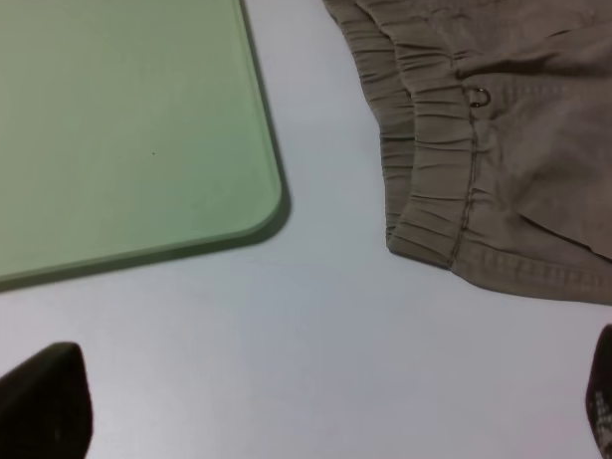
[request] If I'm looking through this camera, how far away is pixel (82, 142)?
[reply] 456 millimeters
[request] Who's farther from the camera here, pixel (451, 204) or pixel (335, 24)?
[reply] Pixel (335, 24)
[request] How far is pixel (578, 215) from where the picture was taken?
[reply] 402 millimeters
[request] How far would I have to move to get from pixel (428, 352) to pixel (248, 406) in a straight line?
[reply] 112 millimeters
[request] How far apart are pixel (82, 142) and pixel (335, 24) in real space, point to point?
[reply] 232 millimeters
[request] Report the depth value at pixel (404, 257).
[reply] 404 millimeters
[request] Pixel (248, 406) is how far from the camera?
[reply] 355 millimeters
